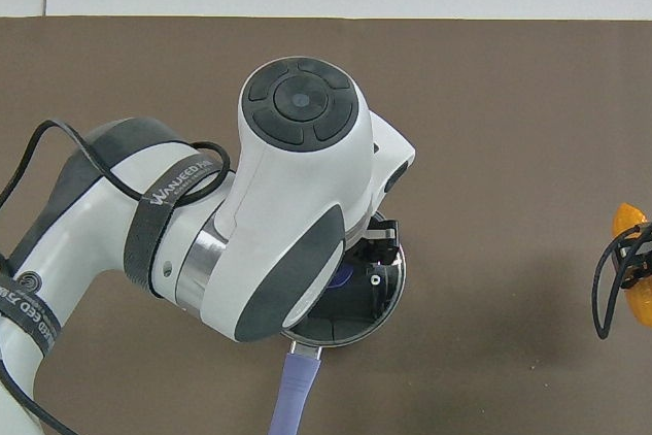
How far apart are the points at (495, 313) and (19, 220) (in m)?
0.596
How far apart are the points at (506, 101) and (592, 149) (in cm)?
12.3
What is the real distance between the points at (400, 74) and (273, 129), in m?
0.533
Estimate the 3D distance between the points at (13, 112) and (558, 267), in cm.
70.2
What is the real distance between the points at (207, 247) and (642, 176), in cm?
65.4
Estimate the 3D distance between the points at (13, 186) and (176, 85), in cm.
23.5
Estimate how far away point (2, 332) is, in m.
0.405
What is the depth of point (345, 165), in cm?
43.2
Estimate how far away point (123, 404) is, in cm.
84.5
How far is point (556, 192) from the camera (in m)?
0.875
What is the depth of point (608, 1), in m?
0.906
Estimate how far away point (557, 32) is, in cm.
89.1
